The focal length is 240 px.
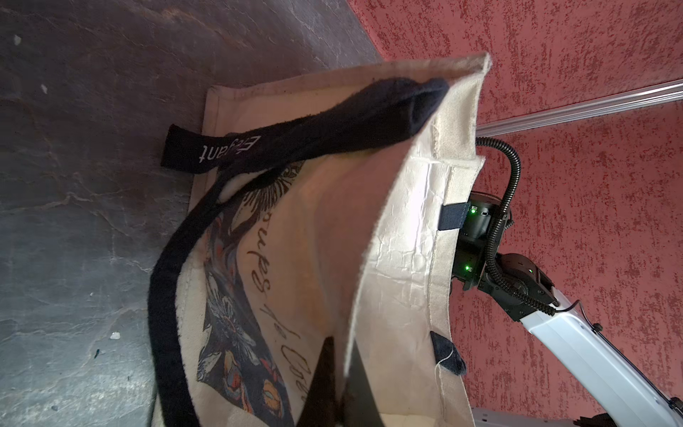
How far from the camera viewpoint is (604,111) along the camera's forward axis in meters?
0.671

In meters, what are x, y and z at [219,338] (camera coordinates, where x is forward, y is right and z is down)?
(0.219, -0.110, 0.109)

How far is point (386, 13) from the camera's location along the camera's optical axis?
523mm

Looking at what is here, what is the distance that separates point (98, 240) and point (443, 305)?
1.182 feet

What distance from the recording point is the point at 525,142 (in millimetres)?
779

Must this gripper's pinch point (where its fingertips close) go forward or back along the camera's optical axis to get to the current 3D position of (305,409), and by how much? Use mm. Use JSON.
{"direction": "back", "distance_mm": 33}

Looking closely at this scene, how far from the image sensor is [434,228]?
304 millimetres

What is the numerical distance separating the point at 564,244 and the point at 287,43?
834 mm

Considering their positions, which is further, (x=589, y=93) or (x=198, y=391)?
(x=589, y=93)

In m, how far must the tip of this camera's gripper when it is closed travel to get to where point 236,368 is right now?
0.153

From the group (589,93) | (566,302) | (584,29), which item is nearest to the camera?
(566,302)

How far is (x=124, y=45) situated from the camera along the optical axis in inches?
8.12

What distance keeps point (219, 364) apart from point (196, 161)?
7.14 inches

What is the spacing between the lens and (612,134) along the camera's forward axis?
66.4 cm

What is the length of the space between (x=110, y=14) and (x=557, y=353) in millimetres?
605

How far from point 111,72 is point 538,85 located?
0.887 m

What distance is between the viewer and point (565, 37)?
514mm

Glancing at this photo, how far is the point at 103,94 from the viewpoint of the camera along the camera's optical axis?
19.5 cm

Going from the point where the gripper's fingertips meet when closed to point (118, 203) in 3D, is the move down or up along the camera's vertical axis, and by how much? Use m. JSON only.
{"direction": "up", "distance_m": 0.057}

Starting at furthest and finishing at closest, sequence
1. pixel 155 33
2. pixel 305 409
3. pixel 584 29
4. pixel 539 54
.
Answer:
pixel 539 54 → pixel 584 29 → pixel 155 33 → pixel 305 409

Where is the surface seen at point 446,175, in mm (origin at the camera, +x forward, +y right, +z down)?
(274, 123, -38)

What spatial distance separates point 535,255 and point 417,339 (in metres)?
0.633

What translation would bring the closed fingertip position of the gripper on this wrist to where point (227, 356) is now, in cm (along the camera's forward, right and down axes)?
(11.4, -9.9, 6.9)

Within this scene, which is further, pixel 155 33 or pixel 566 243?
pixel 566 243

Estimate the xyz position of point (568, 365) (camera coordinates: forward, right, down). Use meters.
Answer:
(0.318, 0.308, 0.193)

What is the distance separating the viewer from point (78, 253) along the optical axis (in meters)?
0.181

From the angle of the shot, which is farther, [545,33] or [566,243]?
[566,243]
